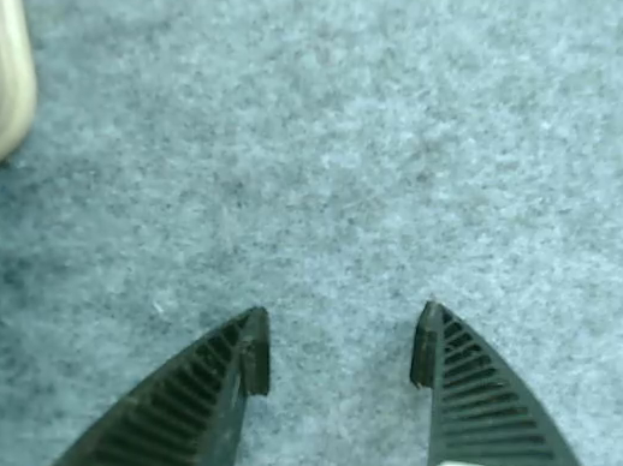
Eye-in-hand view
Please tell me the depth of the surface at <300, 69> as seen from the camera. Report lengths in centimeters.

12.7 centimeters

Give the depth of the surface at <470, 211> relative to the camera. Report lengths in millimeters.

131 millimeters

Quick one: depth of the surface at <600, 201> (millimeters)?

133 millimeters

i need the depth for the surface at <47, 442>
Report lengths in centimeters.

12.2 centimeters

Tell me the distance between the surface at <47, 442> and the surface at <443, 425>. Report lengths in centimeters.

8.8 centimeters

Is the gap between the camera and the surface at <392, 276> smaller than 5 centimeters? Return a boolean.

false

